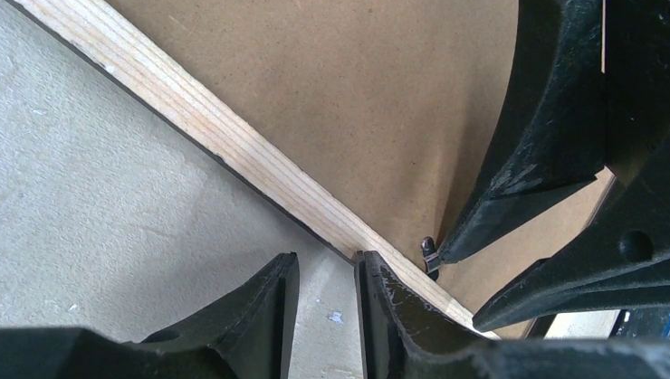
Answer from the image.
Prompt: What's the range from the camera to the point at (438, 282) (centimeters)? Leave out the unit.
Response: 18.2

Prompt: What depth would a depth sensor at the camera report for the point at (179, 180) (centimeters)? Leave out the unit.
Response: 13.6

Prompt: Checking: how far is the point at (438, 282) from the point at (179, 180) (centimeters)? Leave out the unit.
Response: 12.2

